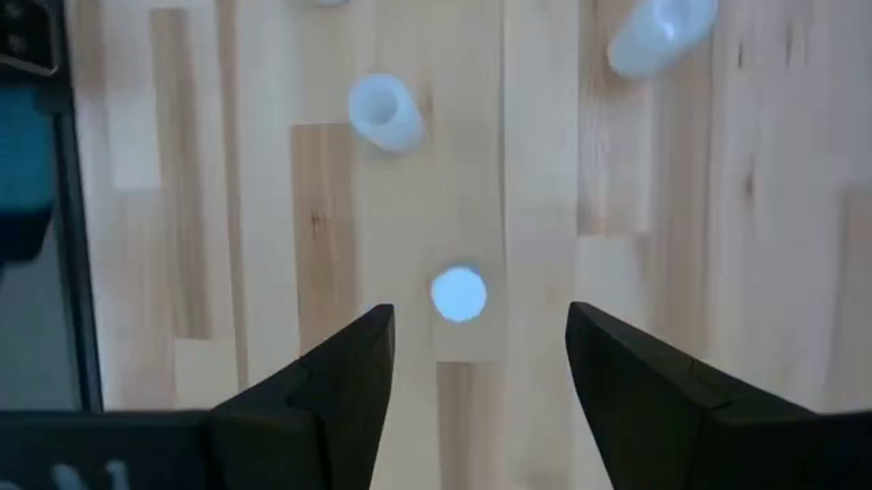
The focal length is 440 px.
Relative distance to fingertips: is the small bottle at pixel (383, 109) or the white cap at pixel (458, 290) closer? -> Closest is the white cap.
